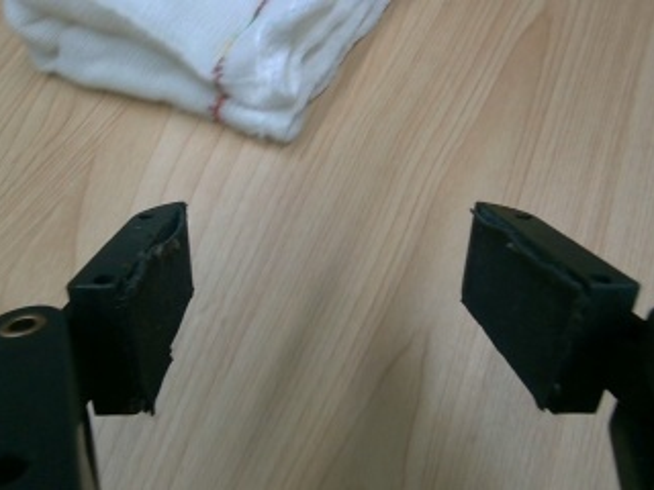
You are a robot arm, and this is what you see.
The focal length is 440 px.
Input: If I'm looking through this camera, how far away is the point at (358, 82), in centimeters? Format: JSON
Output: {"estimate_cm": 17.4}
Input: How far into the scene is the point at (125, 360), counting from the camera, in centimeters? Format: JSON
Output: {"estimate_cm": 7.1}
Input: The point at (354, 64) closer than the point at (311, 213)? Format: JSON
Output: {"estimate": false}
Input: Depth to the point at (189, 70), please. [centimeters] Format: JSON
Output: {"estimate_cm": 16.7}
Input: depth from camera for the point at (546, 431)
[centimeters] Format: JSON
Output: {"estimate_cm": 12.3}
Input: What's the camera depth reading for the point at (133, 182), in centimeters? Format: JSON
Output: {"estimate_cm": 15.8}
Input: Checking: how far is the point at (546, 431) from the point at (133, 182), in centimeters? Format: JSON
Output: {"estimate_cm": 15.3}
